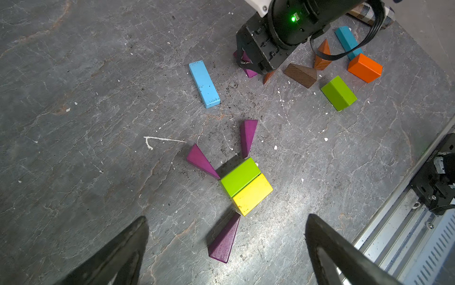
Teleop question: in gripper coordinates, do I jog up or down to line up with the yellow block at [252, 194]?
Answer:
down
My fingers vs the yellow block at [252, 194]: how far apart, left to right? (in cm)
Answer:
3.9 centimeters right
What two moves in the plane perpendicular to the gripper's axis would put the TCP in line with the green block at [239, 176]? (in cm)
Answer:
2.0 centimeters right / 7.0 centimeters down
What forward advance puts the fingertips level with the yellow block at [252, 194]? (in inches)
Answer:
4.4 inches
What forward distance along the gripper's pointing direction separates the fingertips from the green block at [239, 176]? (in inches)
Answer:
5.0 inches
